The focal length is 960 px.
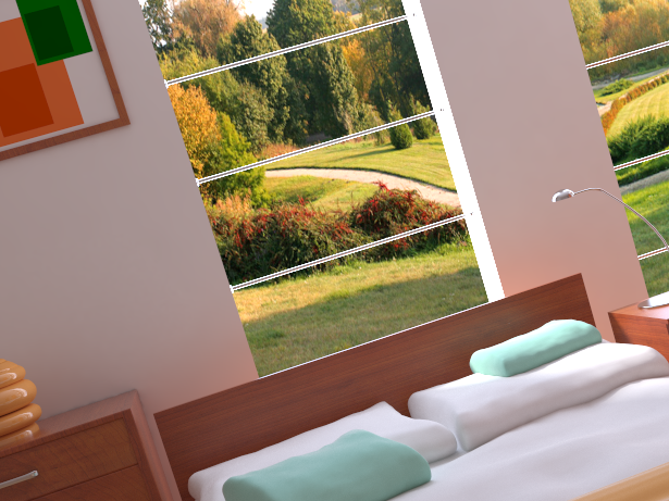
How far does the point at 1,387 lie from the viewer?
2762 millimetres

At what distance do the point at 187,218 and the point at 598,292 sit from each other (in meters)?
1.45

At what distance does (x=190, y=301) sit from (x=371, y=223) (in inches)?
92.5

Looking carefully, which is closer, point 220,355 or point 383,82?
point 220,355

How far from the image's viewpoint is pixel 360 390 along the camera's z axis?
299cm

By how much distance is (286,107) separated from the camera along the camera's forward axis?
5.32 m

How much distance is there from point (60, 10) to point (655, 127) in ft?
11.3

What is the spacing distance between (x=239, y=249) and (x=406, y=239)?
93cm

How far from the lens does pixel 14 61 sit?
3073 millimetres

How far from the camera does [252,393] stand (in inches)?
116

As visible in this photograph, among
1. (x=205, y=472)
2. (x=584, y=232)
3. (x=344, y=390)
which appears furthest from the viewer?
(x=584, y=232)

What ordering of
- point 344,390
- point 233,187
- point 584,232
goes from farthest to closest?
point 233,187 → point 584,232 → point 344,390

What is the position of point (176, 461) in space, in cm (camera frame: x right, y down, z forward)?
(-48, 64, 290)

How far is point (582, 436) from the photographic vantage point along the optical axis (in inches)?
87.3

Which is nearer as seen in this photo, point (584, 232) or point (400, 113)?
point (584, 232)

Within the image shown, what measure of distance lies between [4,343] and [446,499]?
165cm

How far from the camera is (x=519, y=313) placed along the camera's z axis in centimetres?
308

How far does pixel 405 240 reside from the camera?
17.7 feet

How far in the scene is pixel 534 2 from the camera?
11.0 ft

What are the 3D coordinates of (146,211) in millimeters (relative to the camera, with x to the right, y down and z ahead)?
(-608, -125, 3138)

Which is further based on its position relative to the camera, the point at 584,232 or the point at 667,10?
the point at 667,10

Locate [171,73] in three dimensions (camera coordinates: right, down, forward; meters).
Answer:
(-0.86, -0.94, 5.20)

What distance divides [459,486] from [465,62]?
1687mm
